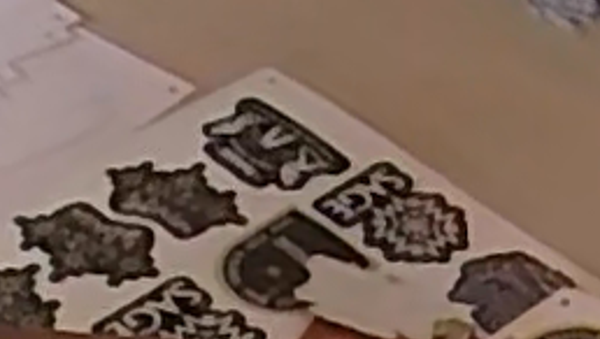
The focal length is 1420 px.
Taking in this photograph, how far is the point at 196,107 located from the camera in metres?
0.783

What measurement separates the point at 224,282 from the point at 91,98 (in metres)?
0.164

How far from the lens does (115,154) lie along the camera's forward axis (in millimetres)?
754

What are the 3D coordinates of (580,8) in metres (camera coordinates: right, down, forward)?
(0.171, -0.099, 0.862)

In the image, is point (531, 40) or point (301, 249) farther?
point (531, 40)

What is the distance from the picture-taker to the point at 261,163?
75.4 cm

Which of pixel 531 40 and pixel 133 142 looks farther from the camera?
pixel 531 40

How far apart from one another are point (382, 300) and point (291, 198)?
0.300 ft

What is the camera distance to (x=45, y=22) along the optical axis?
0.839 metres

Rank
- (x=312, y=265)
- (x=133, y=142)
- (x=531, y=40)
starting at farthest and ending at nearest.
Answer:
(x=531, y=40) → (x=133, y=142) → (x=312, y=265)

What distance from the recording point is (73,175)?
74.2 cm

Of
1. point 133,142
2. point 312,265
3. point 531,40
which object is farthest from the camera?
point 531,40

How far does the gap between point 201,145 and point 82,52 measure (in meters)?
0.108

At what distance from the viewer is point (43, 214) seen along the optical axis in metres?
0.713

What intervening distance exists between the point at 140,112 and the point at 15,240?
12.0cm

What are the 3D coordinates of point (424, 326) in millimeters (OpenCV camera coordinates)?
(58, 73, 659)

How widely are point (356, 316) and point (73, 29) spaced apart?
0.282m

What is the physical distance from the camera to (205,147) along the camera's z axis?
76.1 cm

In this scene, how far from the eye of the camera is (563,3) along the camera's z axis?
86.4 cm

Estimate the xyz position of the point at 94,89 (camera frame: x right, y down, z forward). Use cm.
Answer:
(-11.3, -4.4, 79.8)

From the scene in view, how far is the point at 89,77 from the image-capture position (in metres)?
0.811

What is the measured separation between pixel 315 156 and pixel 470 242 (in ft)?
0.329
